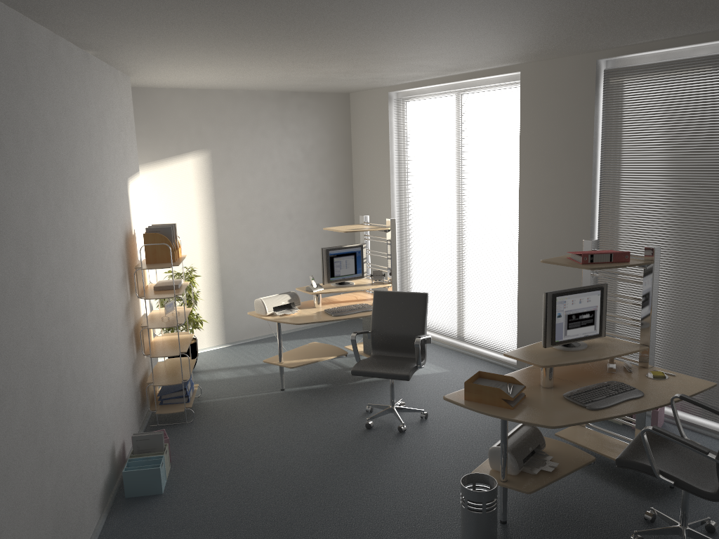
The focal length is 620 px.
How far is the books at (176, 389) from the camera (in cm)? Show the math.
Opposite edges: (158, 399), (194, 388)
True size ≈ 33.2 cm
Size in pixels = √((194 − 158)² + (399 − 388)²) = 38 px
Distance from the camera = focal length × true size / size in pixels = 620 × 33.2 / 38 = 541.7 cm
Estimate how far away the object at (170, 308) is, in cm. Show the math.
Opposite edges: (167, 301), (167, 315)
True size ≈ 12.1 cm
Size in pixels = 315 − 301 = 14 px
Distance from the camera = focal length × true size / size in pixels = 620 × 12.1 / 14 = 535.9 cm
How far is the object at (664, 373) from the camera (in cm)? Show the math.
Opposite edges: (652, 371), (675, 375)
True size ≈ 15.4 cm
Size in pixels = √((675 − 652)² + (375 − 371)²) = 23 px
Distance from the camera = focal length × true size / size in pixels = 620 × 15.4 / 23 = 415.1 cm
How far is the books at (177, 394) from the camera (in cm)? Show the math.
Opposite edges: (158, 398), (194, 389)
True size ≈ 32.8 cm
Size in pixels = √((194 − 158)² + (398 − 389)²) = 37 px
Distance from the camera = focal length × true size / size in pixels = 620 × 32.8 / 37 = 549.6 cm
